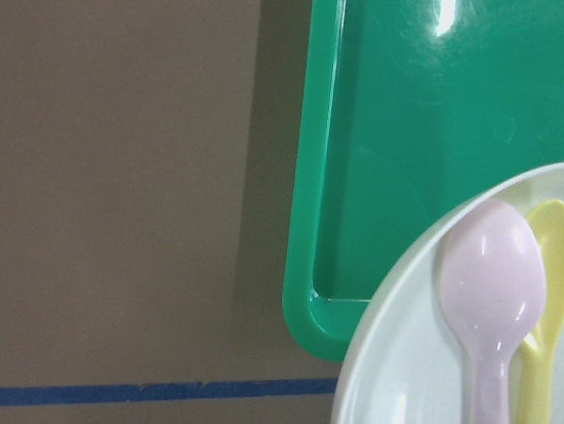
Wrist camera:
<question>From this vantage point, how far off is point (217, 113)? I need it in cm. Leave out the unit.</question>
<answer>23.8</answer>
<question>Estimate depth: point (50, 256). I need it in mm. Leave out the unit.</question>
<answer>231</answer>
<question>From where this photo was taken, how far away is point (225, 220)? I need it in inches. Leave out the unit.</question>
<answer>9.7</answer>
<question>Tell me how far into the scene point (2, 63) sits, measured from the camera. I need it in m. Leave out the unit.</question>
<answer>0.213</answer>
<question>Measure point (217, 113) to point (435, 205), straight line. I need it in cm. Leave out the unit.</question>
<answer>13.3</answer>
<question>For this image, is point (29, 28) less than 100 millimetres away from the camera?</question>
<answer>Nope.</answer>
